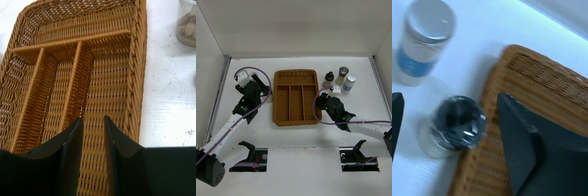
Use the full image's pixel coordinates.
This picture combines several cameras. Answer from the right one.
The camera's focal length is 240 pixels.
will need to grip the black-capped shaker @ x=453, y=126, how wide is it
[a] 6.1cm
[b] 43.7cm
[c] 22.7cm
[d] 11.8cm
a
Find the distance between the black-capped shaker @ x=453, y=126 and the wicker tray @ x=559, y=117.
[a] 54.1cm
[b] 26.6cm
b
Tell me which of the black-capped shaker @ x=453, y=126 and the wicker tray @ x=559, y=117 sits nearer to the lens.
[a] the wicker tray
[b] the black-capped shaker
b
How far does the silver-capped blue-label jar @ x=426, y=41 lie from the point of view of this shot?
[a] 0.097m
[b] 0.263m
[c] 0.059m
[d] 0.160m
b
